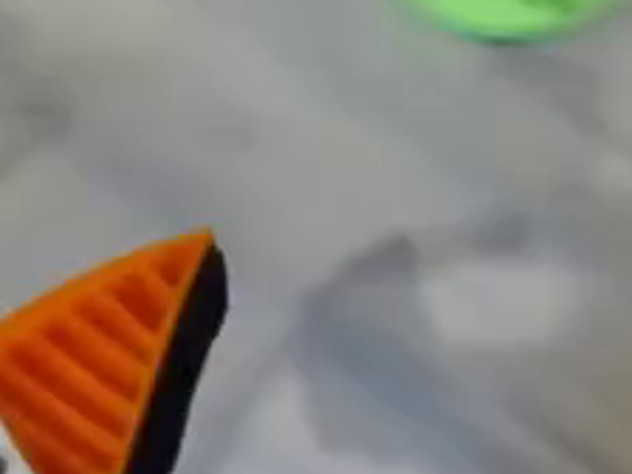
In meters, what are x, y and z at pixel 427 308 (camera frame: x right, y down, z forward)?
(0.039, 0.025, 0.357)

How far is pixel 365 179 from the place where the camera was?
35.9cm

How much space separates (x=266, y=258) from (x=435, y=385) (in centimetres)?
7.4

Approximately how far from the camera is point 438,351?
356mm

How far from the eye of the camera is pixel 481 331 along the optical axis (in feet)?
1.16

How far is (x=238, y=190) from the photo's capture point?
1.208ft

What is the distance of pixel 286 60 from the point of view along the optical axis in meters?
0.36

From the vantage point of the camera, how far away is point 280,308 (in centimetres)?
36.7

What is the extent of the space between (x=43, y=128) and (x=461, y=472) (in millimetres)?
192

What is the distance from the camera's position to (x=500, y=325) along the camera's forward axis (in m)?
0.35

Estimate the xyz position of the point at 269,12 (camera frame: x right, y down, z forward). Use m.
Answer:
(-0.016, -0.079, 0.364)

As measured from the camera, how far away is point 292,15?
0.36 meters

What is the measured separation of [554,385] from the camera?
349 mm

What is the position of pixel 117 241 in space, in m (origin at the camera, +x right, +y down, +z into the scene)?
(-0.070, 0.001, 0.377)

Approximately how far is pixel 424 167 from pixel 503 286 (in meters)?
0.05

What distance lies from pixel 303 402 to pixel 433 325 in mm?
53

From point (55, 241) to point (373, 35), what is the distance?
136mm

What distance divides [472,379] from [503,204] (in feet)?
0.20
